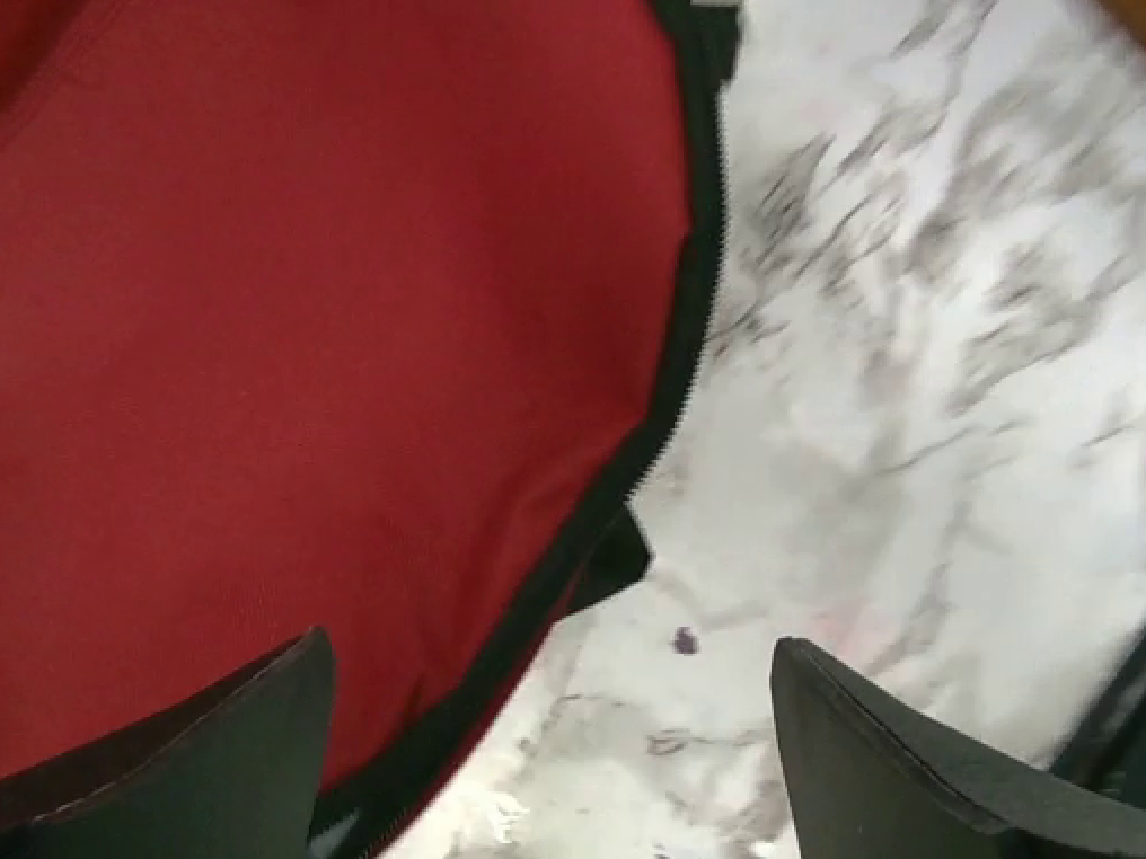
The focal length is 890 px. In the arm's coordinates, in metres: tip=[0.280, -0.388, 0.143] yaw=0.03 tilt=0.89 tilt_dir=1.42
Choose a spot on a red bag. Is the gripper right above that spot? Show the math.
Red bag: at (285, 316)
Where the gripper would land: (509, 628)
Offset right in the picture ≈ -0.053 m
Offset up in the picture ≈ 0.078 m
Picture right, in the arm's axes = (cos(yaw), sin(yaw)) = (cos(0.03), sin(0.03)) = (1.000, 0.030)
Picture up, in the arm's axes = (-sin(yaw), cos(yaw)) = (-0.030, 1.000)
Move = offset right × picture right + offset up × picture up = -0.053 × (1.000, 0.030) + 0.078 × (-0.030, 1.000) = (-0.055, 0.076) m
Goal = tip + move = (0.280, -0.388) + (-0.055, 0.076) = (0.225, -0.312) m
Distance to move = √((-0.055)² + 0.076²) = 0.094 m
Lined up (within 0.02 m)? 0.094 ≥ 0.02, so no
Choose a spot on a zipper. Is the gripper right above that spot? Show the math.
Zipper: at (375, 806)
Where the gripper would land: (509, 628)
Offset right in the picture ≈ -0.030 m
Offset up in the picture ≈ -0.039 m
Picture right, in the arm's axes = (cos(yaw), sin(yaw)) = (cos(0.03), sin(0.03)) = (1.000, 0.030)
Picture up, in the arm's axes = (-sin(yaw), cos(yaw)) = (-0.030, 1.000)
Move = offset right × picture right + offset up × picture up = -0.030 × (1.000, 0.030) + (-0.039) × (-0.030, 1.000) = (-0.029, -0.040) m
Goal = tip + move = (0.280, -0.388) + (-0.029, -0.040) = (0.251, -0.428) m
Distance to move = √((-0.029)² + (-0.040)²) = 0.049 m
Lined up (within 0.02 m)? 0.049 ≥ 0.02, so no
